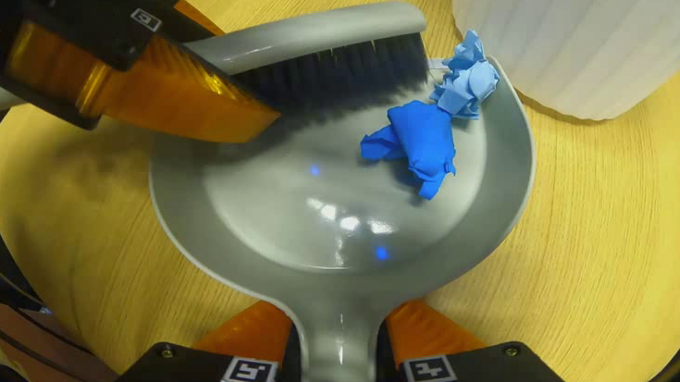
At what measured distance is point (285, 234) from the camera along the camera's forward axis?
0.154m

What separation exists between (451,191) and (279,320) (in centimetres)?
11.2

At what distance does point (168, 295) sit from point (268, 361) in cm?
17.9

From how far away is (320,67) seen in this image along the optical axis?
0.489 feet

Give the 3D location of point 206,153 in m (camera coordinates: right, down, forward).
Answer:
(-0.077, -0.023, 0.158)

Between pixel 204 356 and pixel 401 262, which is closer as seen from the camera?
pixel 204 356

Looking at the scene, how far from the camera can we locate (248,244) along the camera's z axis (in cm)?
15.1

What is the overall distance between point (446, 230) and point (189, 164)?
14.5cm

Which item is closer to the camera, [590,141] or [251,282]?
[251,282]

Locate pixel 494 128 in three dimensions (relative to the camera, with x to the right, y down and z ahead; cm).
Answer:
(8.8, -3.8, 14.7)

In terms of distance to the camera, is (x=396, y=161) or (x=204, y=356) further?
(x=396, y=161)

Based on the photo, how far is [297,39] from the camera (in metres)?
0.115

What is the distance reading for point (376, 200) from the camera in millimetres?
158

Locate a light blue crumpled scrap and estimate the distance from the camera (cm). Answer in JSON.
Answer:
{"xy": [469, 80], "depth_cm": 13.6}

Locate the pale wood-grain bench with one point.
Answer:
(621, 233)

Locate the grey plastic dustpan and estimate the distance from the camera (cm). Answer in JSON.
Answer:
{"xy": [315, 204], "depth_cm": 15.9}

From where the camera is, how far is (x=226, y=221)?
0.502 ft

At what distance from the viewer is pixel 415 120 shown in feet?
0.455

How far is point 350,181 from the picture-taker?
0.161m

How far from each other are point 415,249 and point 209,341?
108 mm

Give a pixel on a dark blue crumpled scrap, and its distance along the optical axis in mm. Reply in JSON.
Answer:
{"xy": [417, 145], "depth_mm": 137}
